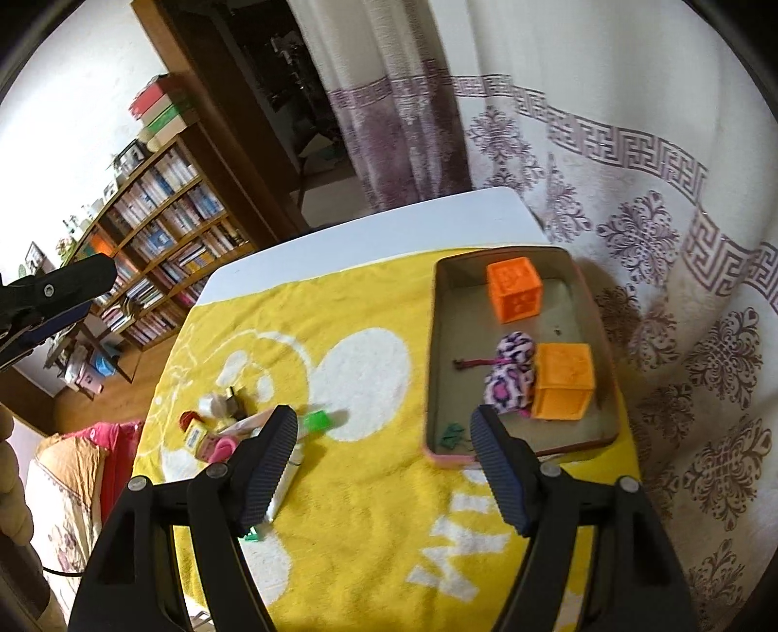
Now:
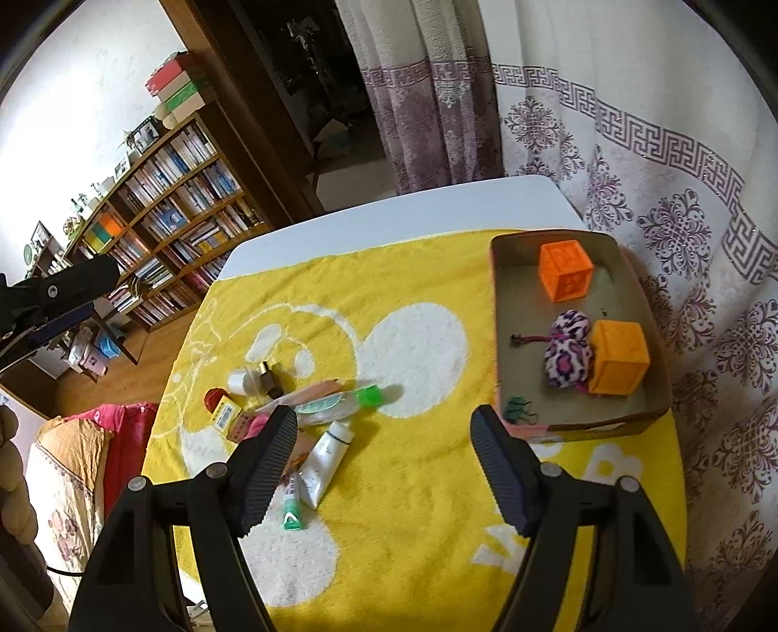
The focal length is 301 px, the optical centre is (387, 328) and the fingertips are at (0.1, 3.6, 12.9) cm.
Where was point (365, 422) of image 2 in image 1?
[314, 444]
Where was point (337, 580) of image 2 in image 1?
[289, 588]
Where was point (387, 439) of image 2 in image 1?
[332, 461]
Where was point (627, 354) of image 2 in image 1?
[569, 380]
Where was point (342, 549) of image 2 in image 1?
[293, 560]
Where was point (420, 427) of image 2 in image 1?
[363, 450]
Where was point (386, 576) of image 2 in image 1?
[332, 587]
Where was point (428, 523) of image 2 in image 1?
[367, 542]
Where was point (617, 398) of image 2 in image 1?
[566, 423]
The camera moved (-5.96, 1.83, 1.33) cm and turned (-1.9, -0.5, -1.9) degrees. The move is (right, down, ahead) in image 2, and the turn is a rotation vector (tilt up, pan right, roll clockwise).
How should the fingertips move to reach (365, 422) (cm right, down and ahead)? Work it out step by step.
Same point in image 1: (314, 444)
Lens distortion: too large to triangulate
Depth ~ 29.9 cm
Right of the camera ~ -2.3 cm
Down from the camera ~ 9.6 cm
Offset = (right, down, depth) - fingertips = (-2.3, 9.6, 29.9) - (0.1, 3.6, 12.9) = (-2.4, 6.0, 17.0) cm
If I closed now, would that point be between the fingertips? no
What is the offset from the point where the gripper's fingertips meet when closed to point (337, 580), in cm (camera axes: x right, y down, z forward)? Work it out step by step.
Same point in image 1: (289, 588)
Lens distortion: too large to triangulate
Depth ~ 20.7 cm
Right of the camera ~ -4.8 cm
Down from the camera ~ 23.9 cm
Offset = (right, down, depth) - fingertips = (-4.8, 23.9, 20.7) - (0.1, 3.6, 12.9) = (-4.9, 20.3, 7.8) cm
If I closed now, would that point be between the fingertips? no
